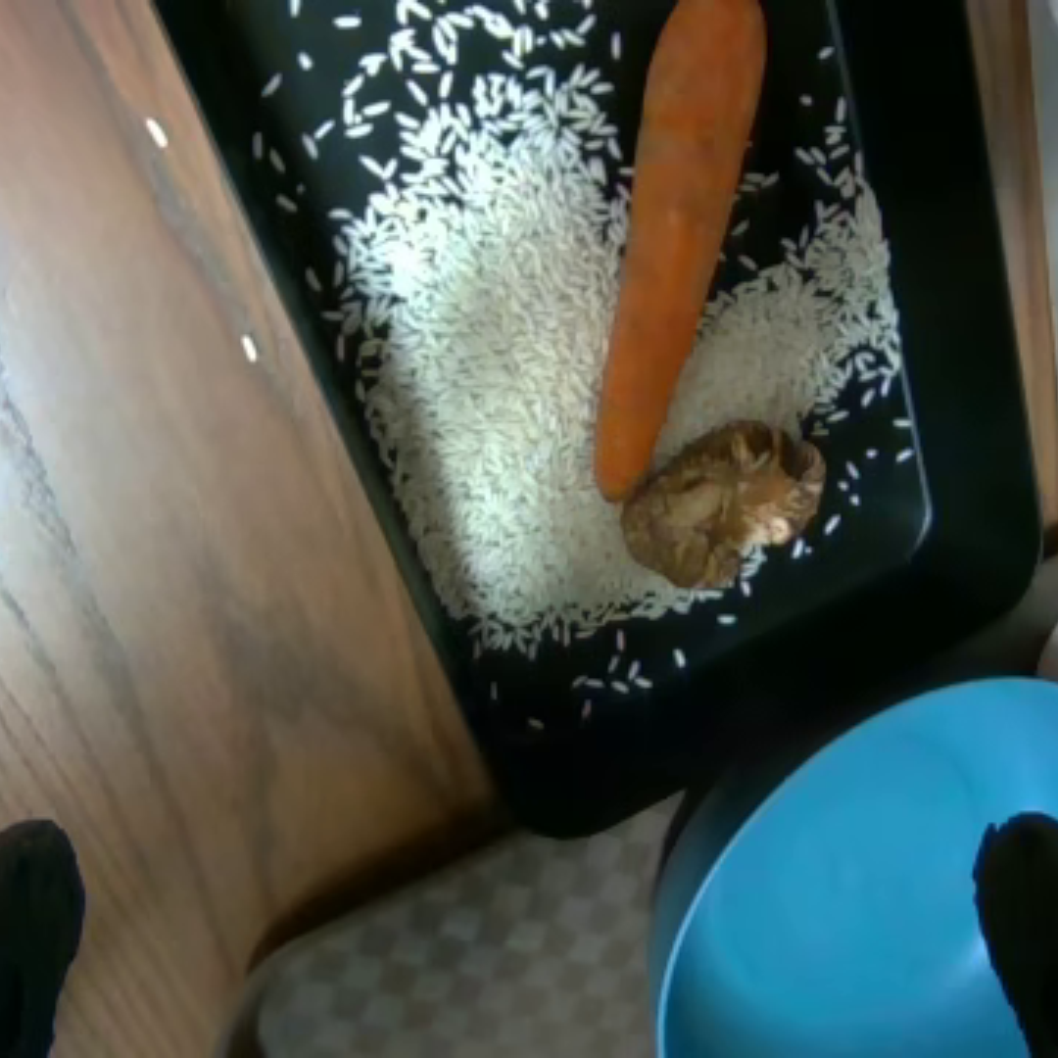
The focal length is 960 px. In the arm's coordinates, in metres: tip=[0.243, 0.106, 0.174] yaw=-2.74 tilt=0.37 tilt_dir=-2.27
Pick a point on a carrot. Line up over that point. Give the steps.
Carrot: at (712, 48)
Where the gripper would land: (311, 469)
Offset right in the picture ≈ 0.099 m
Offset up in the picture ≈ 0.107 m
Picture right, in the arm's axes = (cos(yaw), sin(yaw)) = (cos(-2.74), sin(-2.74)) = (-0.920, -0.391)
Picture up, in the arm's axes = (-sin(yaw), cos(yaw)) = (0.391, -0.920)
Move = offset right · picture right + offset up · picture up = 0.099 · (-0.920, -0.391) + 0.107 · (0.391, -0.920) = (-0.049, -0.137) m
New position = tip + move = (0.243, 0.106) + (-0.049, -0.137) = (0.194, -0.031) m
Distance to move = √((-0.049)² + (-0.137)²) = 0.145 m
Lined up to begin with (within 0.02 m)? 0.145 ≥ 0.02, so no
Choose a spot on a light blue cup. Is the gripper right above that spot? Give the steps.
Light blue cup: at (815, 938)
Where the gripper would land: (311, 469)
Offset right in the picture ≈ 0.180 m
Offset up in the picture ≈ -0.199 m
Picture right, in the arm's axes = (cos(yaw), sin(yaw)) = (cos(-2.74), sin(-2.74)) = (-0.920, -0.391)
Picture up, in the arm's axes = (-sin(yaw), cos(yaw)) = (0.391, -0.920)
Move = offset right · picture right + offset up · picture up = 0.180 · (-0.920, -0.391) + (-0.199) · (0.391, -0.920) = (-0.243, 0.113) m
New position = tip + move = (0.243, 0.106) + (-0.243, 0.113) = (0.000, 0.219) m
Distance to move = √((-0.243)² + 0.113²) = 0.268 m
Lined up (within 0.02 m)? 0.268 ≥ 0.02, so no
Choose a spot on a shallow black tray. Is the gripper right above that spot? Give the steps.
Shallow black tray: at (856, 606)
Where the gripper would land: (311, 469)
Offset right in the picture ≈ 0.178 m
Offset up in the picture ≈ -0.058 m
Picture right, in the arm's axes = (cos(yaw), sin(yaw)) = (cos(-2.74), sin(-2.74)) = (-0.920, -0.391)
Picture up, in the arm's axes = (-sin(yaw), cos(yaw)) = (0.391, -0.920)
Move = offset right · picture right + offset up · picture up = 0.178 · (-0.920, -0.391) + (-0.058) · (0.391, -0.920) = (-0.186, -0.016) m
New position = tip + move = (0.243, 0.106) + (-0.186, -0.016) = (0.057, 0.090) m
Distance to move = √((-0.186)² + (-0.016)²) = 0.187 m
Lined up (within 0.02 m)? 0.187 ≥ 0.02, so no
